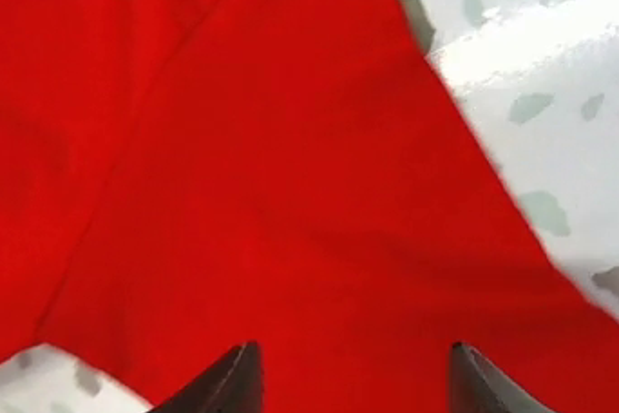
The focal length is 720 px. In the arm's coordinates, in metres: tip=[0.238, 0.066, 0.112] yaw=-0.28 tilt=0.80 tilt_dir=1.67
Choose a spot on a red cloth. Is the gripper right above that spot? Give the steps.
Red cloth: pixel (104, 98)
Where the gripper would land: (457, 289)
Error right in the image: about -0.136 m
Error up in the image: about 0.066 m
Image right, in the arm's axes = (cos(yaw), sin(yaw)) = (cos(-0.28), sin(-0.28)) = (0.961, -0.276)
Image up, in the arm's axes = (-sin(yaw), cos(yaw)) = (0.276, 0.961)
Move = error right * image right + error up * image up = -0.136 * (0.961, -0.276) + 0.066 * (0.276, 0.961) = (-0.112, 0.101) m
New position = tip + move = (0.238, 0.066) + (-0.112, 0.101) = (0.126, 0.167) m
Distance to move = sqrt((-0.112)^2 + 0.101^2) = 0.151 m
Lined up (within 0.02 m)? 0.151 >= 0.02, so no
